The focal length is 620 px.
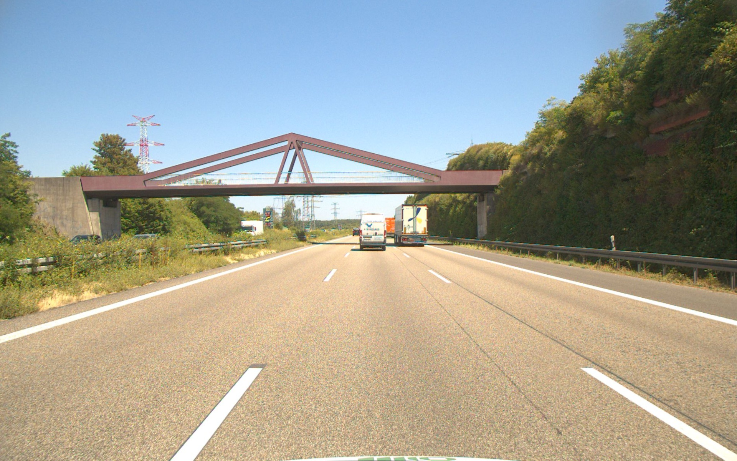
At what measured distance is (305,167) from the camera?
67.0 meters

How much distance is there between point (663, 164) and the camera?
28.1 meters

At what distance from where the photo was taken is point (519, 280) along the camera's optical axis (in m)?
19.4

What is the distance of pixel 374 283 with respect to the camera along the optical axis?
1803 centimetres

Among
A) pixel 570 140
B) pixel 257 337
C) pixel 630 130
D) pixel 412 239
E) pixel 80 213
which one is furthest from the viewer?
pixel 80 213

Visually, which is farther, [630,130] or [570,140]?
[570,140]

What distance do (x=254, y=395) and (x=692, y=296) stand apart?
12471 mm

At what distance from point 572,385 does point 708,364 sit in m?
2.22

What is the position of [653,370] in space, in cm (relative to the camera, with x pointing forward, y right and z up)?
(693, 312, -153)

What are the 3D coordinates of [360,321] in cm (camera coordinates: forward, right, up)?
(1042, -24, -152)

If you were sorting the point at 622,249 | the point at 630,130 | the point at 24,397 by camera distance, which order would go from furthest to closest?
the point at 630,130, the point at 622,249, the point at 24,397

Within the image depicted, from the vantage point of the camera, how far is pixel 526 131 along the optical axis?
5722cm

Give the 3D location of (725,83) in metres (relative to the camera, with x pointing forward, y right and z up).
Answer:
(23.86, 13.51, 5.27)

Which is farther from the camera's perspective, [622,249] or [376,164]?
[376,164]

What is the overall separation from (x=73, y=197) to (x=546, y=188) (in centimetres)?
4936

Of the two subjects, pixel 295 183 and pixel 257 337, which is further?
pixel 295 183

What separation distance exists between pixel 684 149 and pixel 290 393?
25.2 meters

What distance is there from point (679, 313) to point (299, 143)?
6147 cm

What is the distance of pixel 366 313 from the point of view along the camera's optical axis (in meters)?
11.5

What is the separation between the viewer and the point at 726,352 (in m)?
7.83

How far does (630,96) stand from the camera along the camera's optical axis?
32888 millimetres

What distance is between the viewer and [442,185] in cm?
6728

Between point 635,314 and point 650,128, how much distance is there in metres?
21.9
